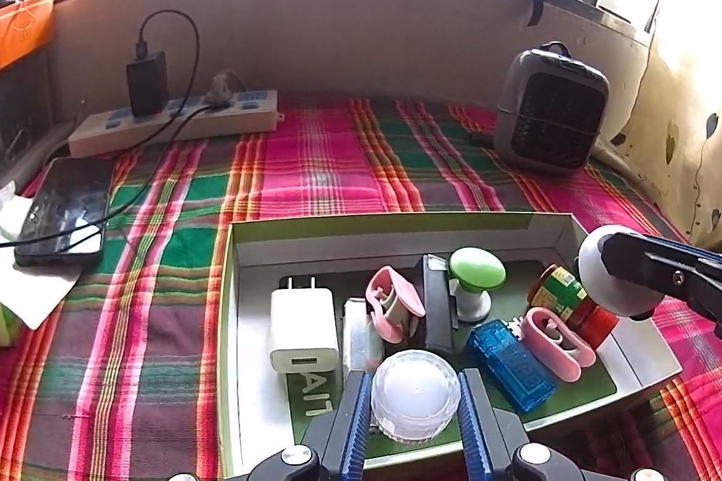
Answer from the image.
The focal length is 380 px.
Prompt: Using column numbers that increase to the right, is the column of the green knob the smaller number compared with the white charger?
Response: no

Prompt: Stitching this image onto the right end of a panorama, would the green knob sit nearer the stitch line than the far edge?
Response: no

